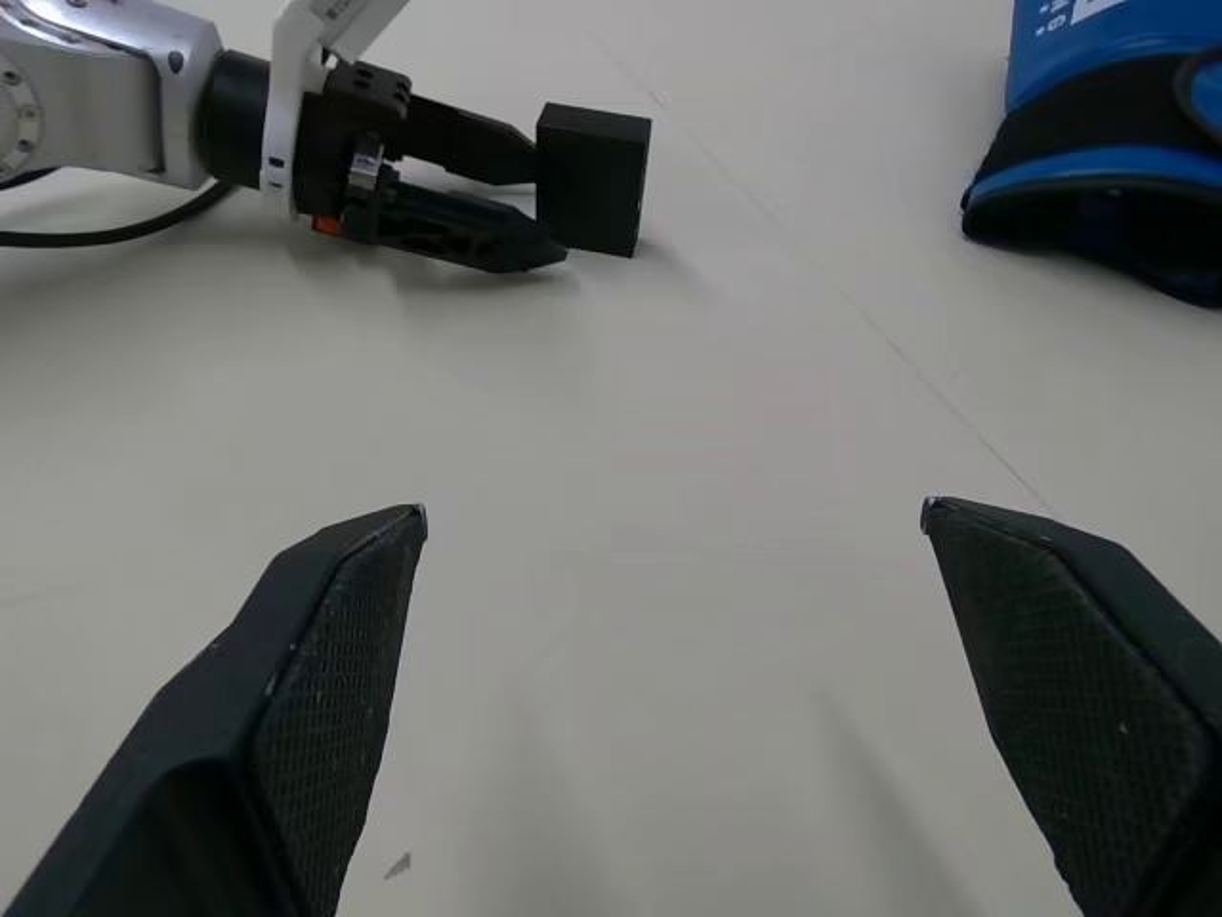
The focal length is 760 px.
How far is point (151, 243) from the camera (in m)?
0.304
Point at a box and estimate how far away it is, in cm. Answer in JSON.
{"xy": [596, 176], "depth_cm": 29.7}
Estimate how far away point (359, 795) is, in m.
0.077
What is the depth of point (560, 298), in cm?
30.9
